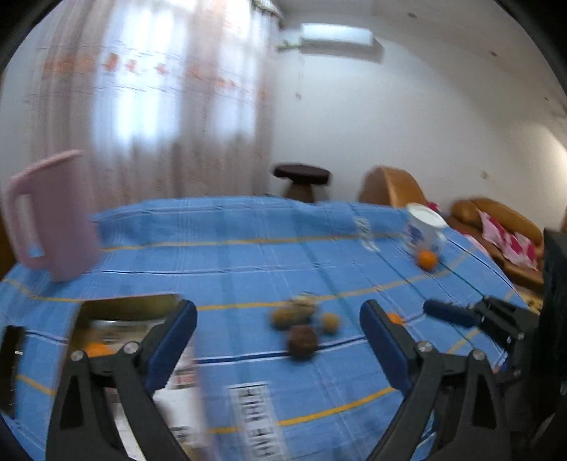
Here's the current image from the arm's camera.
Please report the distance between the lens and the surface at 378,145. 84.2 in
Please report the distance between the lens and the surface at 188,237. 15.4 in
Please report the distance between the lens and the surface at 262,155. 91.8 in
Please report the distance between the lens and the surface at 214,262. 13.9 in
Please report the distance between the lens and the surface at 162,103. 37.0 in
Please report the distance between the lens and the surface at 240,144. 75.6 in
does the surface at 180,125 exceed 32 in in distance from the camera yes
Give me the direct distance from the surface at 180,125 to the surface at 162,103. 8.4 in
